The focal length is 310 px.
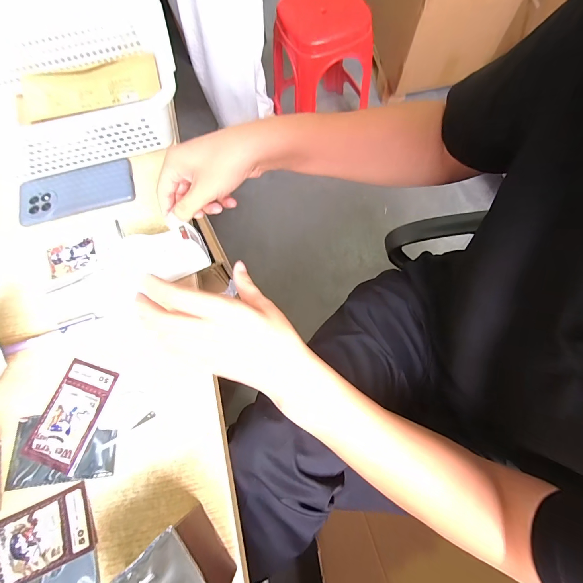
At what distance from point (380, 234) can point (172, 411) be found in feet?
3.510

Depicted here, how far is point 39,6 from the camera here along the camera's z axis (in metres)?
0.641

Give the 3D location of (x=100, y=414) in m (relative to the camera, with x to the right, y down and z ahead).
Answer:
(-0.222, 0.143, 0.359)

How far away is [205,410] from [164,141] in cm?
39.2

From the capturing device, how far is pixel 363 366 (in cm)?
42.9

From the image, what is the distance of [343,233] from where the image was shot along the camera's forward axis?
48.90 inches

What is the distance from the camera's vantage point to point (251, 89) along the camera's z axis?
1.071 m

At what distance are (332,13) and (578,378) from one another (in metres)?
1.303

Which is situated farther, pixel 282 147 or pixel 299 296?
pixel 299 296

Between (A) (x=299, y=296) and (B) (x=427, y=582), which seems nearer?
(B) (x=427, y=582)

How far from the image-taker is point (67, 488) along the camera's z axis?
336 mm

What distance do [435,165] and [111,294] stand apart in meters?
0.449

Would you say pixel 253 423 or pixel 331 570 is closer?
pixel 253 423

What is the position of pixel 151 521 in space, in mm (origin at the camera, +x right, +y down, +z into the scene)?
(-147, 241, 323)

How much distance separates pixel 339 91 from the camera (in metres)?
1.568

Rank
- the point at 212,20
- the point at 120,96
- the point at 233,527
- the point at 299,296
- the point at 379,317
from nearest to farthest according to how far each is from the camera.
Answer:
the point at 233,527 → the point at 379,317 → the point at 120,96 → the point at 212,20 → the point at 299,296

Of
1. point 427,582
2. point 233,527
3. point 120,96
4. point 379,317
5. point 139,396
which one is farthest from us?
point 427,582

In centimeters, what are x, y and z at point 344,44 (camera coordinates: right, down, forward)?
(17.6, -81.7, 102.3)

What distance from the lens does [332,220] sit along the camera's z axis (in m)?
1.230

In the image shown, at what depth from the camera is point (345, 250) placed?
1254 millimetres

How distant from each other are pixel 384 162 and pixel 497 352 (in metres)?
0.250

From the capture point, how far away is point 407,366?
1.474 feet

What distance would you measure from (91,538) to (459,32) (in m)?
1.729
